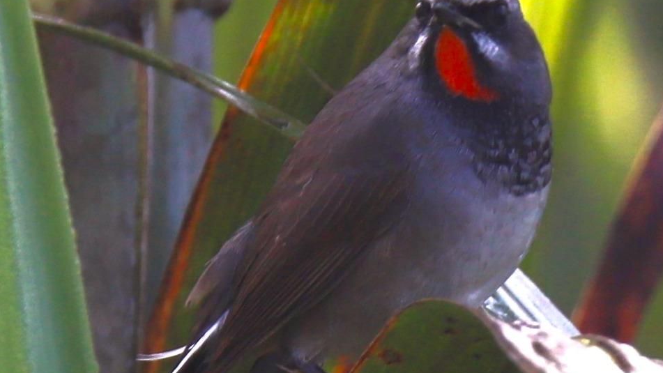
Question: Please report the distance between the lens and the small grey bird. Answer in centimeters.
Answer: Around 46.7 cm.

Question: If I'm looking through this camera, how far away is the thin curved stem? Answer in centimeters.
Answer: Around 37.1 cm.

